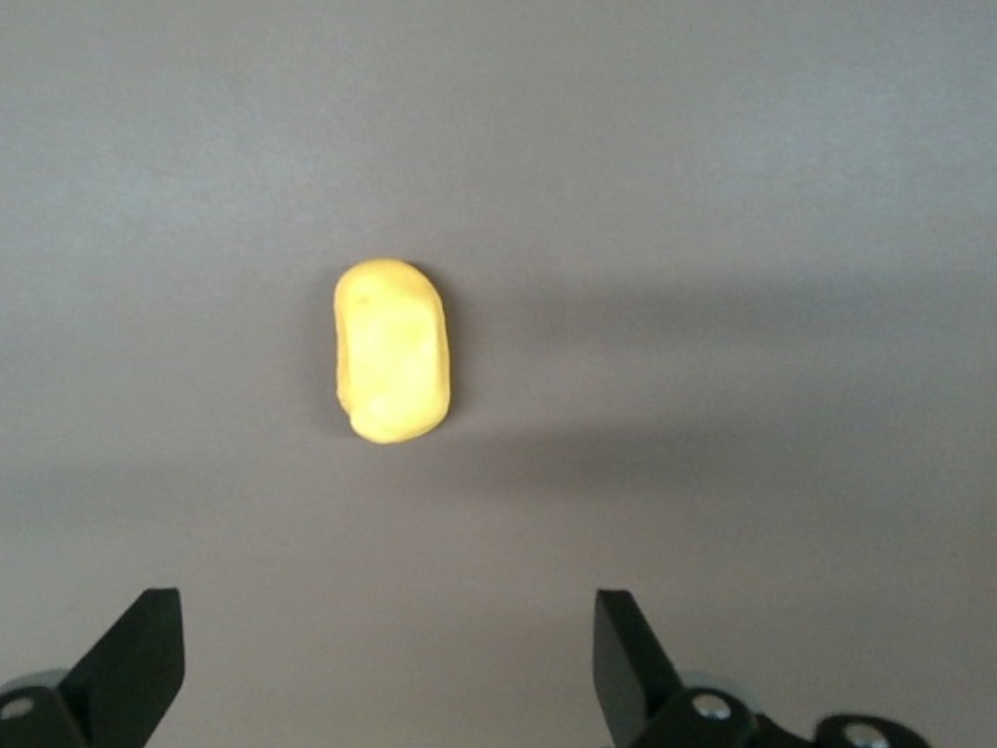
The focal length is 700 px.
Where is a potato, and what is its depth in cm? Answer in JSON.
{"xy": [391, 351], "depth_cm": 33.1}
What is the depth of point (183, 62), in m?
0.36
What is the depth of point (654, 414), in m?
0.38
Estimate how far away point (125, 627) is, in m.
0.13
